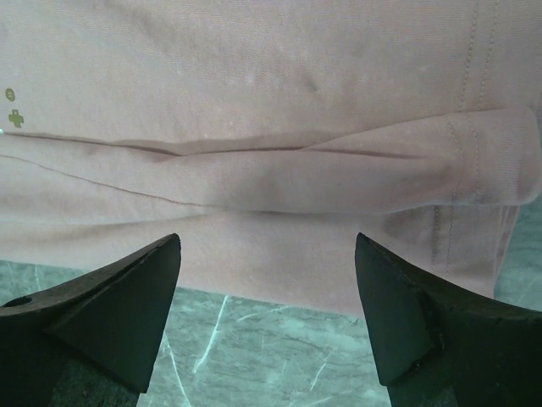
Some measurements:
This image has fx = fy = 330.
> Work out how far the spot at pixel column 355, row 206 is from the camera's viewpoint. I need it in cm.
Depth: 14.8 cm.
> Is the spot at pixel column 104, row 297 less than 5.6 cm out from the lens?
No.
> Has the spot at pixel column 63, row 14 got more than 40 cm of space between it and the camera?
No.
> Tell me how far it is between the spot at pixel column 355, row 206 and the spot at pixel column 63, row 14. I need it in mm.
About 175 mm, straight-line.
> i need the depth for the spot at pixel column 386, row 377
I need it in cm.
Around 10.4 cm.
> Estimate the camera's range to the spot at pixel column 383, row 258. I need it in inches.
Maybe 4.4 in.
